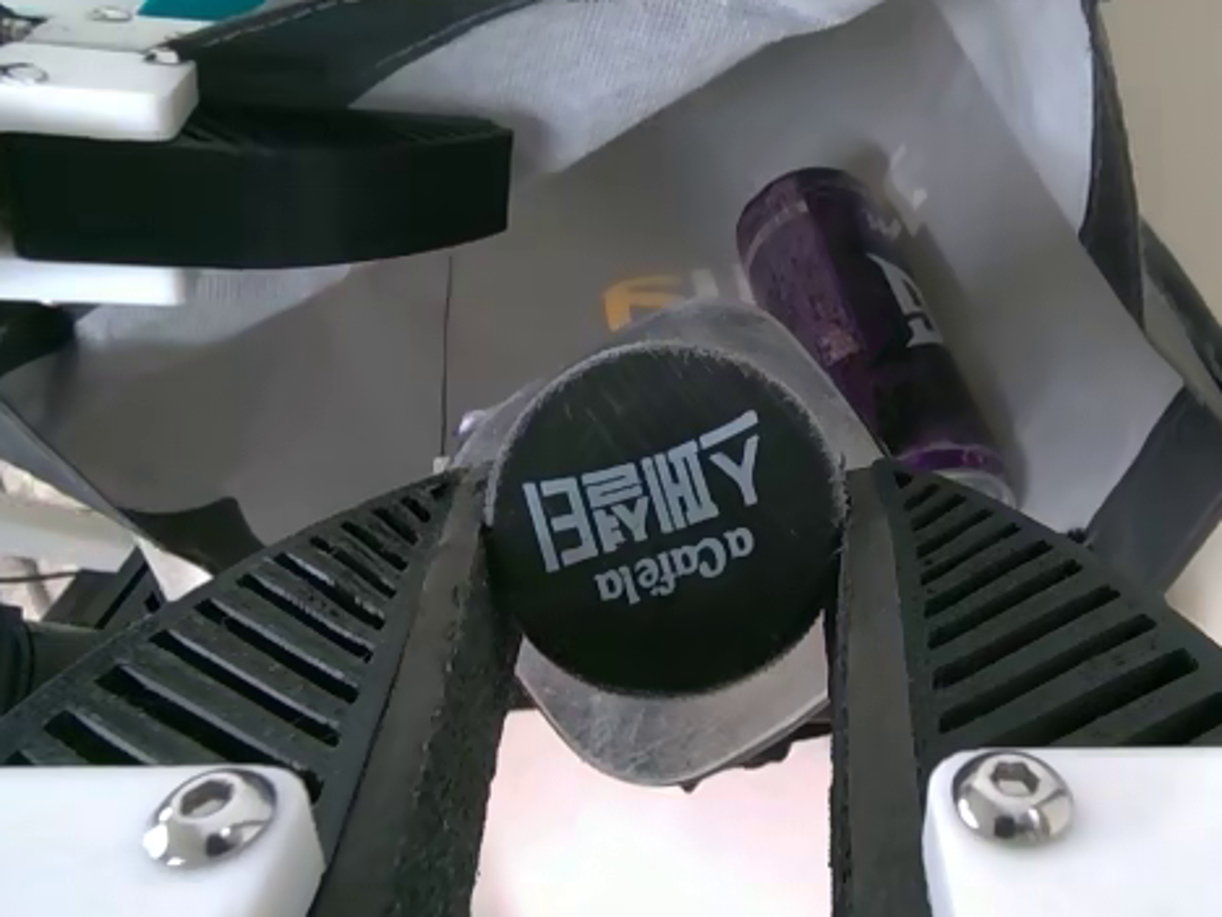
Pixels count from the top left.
depth reading for the black cap at (667, 495) ... 108 millimetres.
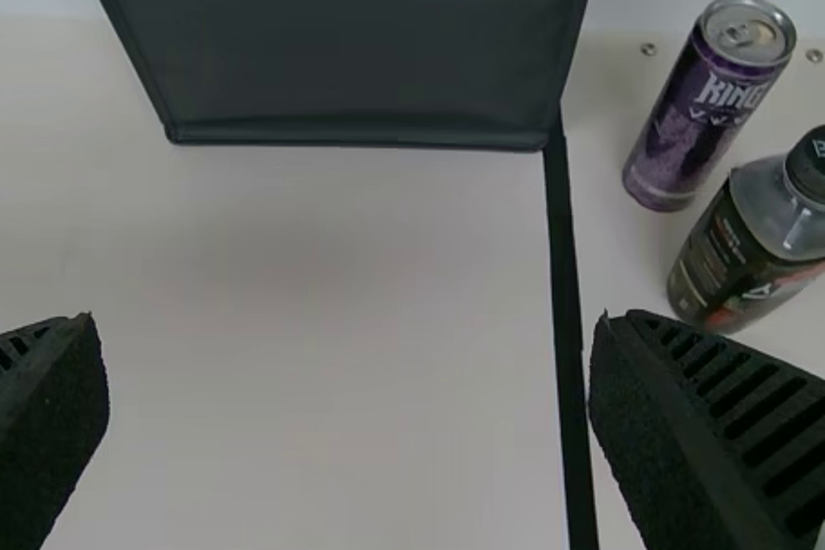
depth reading for the can at (742, 42) ... 397 millimetres.
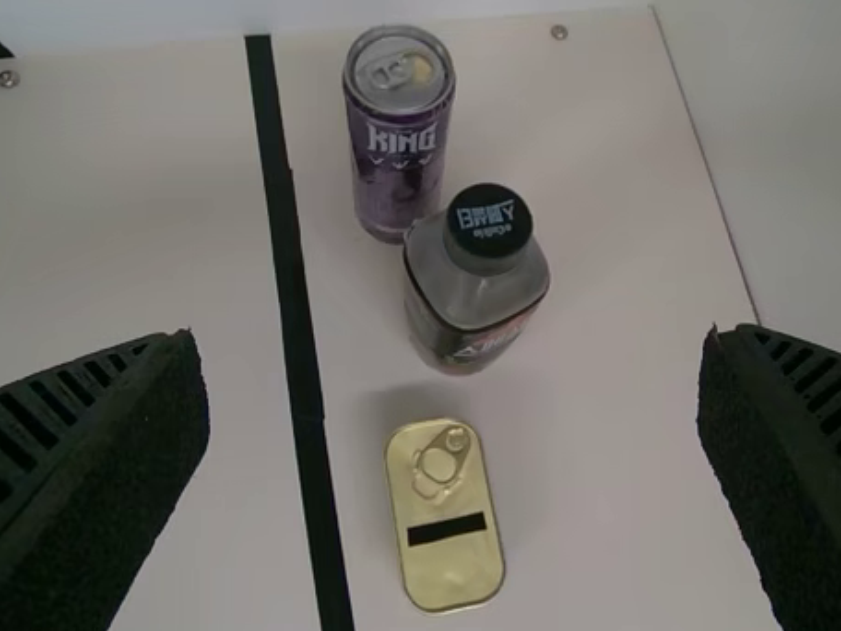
depth reading for the can at (399, 71) ... 362 millimetres.
